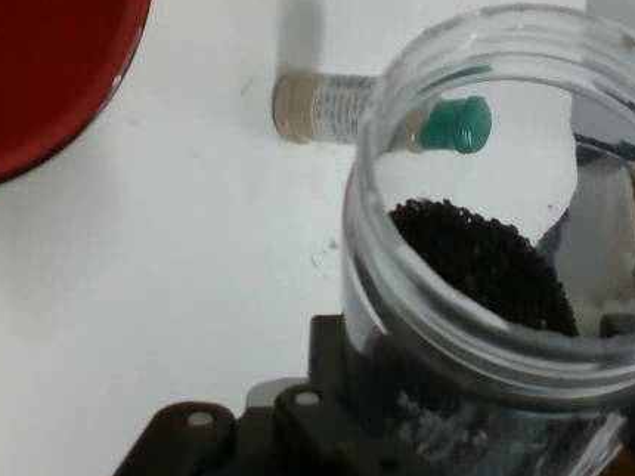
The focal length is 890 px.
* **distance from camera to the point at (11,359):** 335 millimeters.
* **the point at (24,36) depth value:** 279 millimeters.
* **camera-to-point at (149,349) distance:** 394 millimeters.
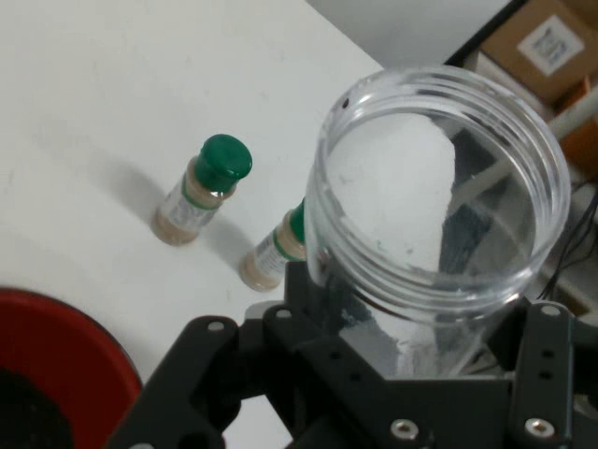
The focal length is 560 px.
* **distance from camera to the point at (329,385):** 105 millimeters.
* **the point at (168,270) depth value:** 431 millimeters.
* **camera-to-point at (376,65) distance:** 762 millimeters.
